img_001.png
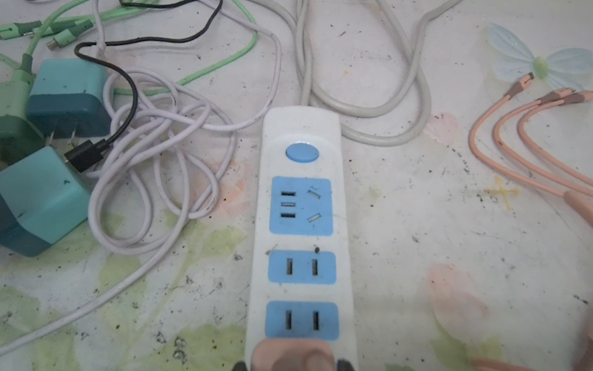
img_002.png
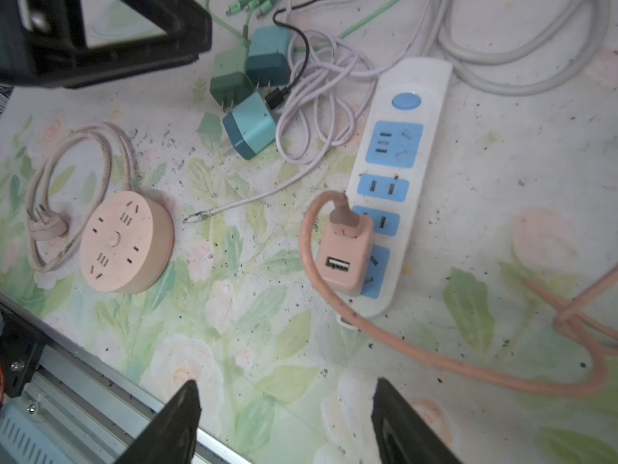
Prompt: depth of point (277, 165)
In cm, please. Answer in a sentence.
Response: The distance from the camera to point (277, 165) is 25.9 cm.

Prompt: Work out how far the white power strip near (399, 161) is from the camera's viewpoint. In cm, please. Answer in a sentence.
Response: In this image, the depth of the white power strip near (399, 161) is roughly 19.7 cm.

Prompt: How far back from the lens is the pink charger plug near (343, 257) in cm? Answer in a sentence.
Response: The distance from the camera to the pink charger plug near (343, 257) is 14.3 cm.

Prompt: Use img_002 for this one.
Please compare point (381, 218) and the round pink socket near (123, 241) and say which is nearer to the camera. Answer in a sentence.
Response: Comparing how far point (381, 218) and the round pink socket near (123, 241) are from the camera, the nearer is point (381, 218).

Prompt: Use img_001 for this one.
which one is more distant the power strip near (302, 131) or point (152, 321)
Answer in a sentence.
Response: When the power strip near (302, 131) and point (152, 321) are compared by camera distance, the farther is the power strip near (302, 131).

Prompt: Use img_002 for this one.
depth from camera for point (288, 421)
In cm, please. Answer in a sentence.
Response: The range from the camera to point (288, 421) is 19.6 cm.

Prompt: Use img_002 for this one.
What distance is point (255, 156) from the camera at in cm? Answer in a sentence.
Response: Measured from the camera, point (255, 156) is 26.8 cm away.

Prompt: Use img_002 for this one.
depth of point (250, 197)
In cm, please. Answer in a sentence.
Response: Point (250, 197) sits 25.3 cm from the camera.

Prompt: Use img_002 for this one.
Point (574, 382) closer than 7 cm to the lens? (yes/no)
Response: No.

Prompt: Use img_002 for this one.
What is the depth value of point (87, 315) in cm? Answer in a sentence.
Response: Looking through the camera, point (87, 315) is about 27.3 cm away.

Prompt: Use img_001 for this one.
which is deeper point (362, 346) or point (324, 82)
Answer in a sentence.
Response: For point (362, 346) versus point (324, 82), the deeper object is point (324, 82).

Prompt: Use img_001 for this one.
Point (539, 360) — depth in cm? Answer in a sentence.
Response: Looking through the camera, point (539, 360) is about 16.4 cm away.

